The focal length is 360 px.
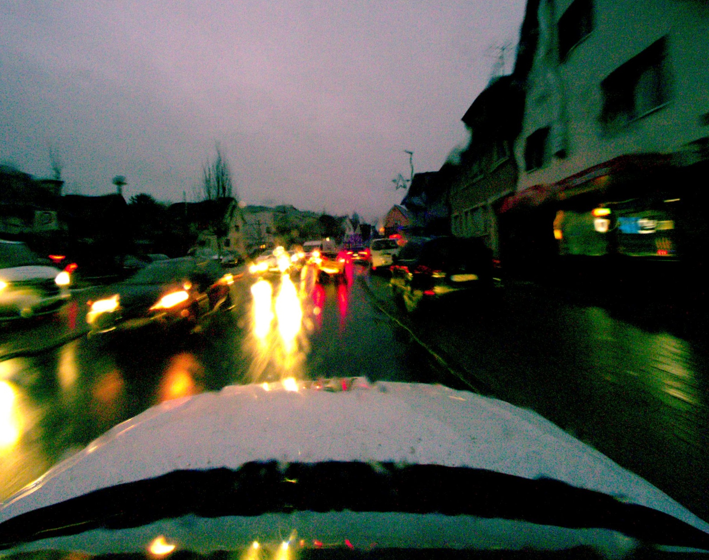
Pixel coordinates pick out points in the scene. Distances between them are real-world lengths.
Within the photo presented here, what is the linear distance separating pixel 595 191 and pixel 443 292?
5.51 m

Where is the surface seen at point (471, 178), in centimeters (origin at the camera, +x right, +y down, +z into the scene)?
(679, -596, 2116)

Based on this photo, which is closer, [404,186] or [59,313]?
[59,313]

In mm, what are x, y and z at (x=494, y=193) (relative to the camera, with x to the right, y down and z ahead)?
(6541, -4098, 17158)

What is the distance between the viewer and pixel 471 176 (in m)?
21.1

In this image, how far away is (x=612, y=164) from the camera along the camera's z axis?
741 cm

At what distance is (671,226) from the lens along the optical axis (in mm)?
7532

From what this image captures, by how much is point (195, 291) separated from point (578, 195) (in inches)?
407

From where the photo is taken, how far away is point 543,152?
1303cm

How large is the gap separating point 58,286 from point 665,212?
13238 mm

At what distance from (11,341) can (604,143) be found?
13575mm

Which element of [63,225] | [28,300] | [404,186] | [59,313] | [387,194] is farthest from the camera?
[387,194]

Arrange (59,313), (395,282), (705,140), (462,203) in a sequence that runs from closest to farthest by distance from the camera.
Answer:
(705,140), (59,313), (395,282), (462,203)

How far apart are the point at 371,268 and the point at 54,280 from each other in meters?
14.3

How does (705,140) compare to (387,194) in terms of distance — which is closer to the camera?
(705,140)

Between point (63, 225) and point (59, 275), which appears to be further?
point (63, 225)

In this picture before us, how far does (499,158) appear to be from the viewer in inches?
653

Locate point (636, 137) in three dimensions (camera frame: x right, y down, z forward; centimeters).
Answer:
(604, -305, 795)

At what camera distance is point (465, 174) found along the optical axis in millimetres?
22345

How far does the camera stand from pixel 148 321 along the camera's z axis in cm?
615

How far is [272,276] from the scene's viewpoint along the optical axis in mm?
19383

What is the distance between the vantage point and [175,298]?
638cm

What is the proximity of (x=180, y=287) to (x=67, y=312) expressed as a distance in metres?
3.40
